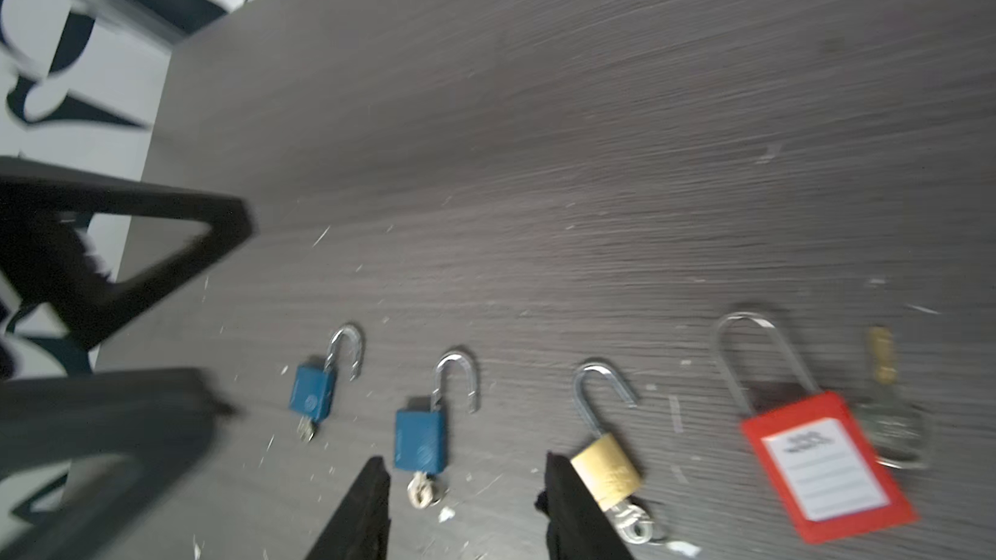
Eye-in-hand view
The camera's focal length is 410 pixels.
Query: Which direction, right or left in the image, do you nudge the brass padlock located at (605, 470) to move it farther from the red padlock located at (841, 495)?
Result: left
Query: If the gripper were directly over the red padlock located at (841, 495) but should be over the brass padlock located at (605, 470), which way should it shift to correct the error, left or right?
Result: left
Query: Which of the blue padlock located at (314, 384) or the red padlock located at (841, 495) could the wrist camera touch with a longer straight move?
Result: the blue padlock
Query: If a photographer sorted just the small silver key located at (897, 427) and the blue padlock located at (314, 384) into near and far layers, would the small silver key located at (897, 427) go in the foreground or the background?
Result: the foreground
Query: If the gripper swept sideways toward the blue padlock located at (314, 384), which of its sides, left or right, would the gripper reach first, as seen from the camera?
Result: right
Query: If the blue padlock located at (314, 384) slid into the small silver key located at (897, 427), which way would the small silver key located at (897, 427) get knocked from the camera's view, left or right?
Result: right
